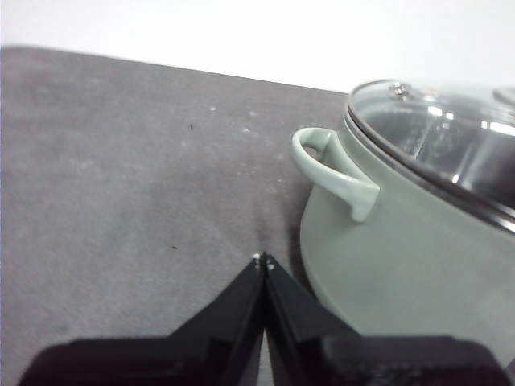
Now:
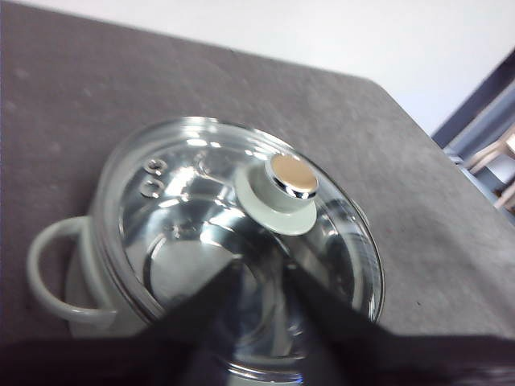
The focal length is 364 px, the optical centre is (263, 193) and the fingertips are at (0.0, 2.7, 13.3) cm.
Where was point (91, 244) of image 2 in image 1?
[343, 142]
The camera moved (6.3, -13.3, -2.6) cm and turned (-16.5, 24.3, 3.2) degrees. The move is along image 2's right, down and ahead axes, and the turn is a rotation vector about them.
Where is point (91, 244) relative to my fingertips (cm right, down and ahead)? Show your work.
Same point in image 1: (343, 142)
Lens distortion: small
With the camera's turn undone = (343, 142) rotated by (16.5, -24.3, -3.2) degrees = (179, 25)
Shift in y = 25 - 244 = -219 px
Pixels from centre = 25 - 193 = -168 px
Depth = (focal length * move down - pixels from centre * move ahead) / shift = (364 * (-13.3) - (-168) * (-2.6)) / (-219) = (-4841.2 - 436.8) / (-219) = -5278 / (-219) = 24.1 cm
Right of the camera = (x - centre x) * depth / focal length = (91 - 263) * 24.1 / 364 = -11.4 cm
Down from the camera = (y - centre y) * depth / focal length = (244 - 193) * 24.1 / 364 = 3.4 cm
From the fingertips = (right, down, depth) - fingertips = (-11.4, 3.4, 24.1) - (0.0, 2.7, 13.3) = (-11.4, 0.7, 10.8) cm
Between the fingers? no
